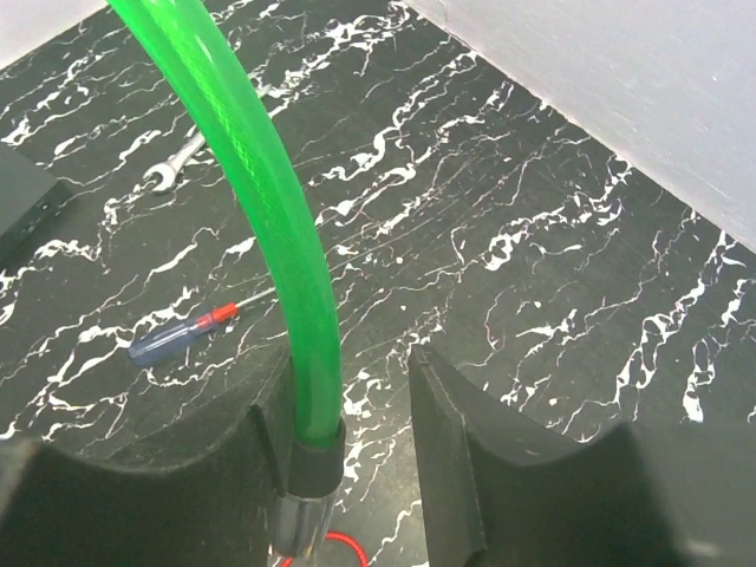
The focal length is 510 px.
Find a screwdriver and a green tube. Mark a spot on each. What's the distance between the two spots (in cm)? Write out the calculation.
Screwdriver: pixel (163, 341), depth ≈ 45.8 cm
Green tube: pixel (170, 24), depth ≈ 8.4 cm
Offset across the image ≈ 17.2 cm
Depth offset = 45.8 - 8.4 = 37.4 cm
Distance = √(offset across the image² + depth offset²) = √(17.2² + 37.4²) = 41.2 cm
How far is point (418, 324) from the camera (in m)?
0.47
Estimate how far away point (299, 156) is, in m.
0.55
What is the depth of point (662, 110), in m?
0.48
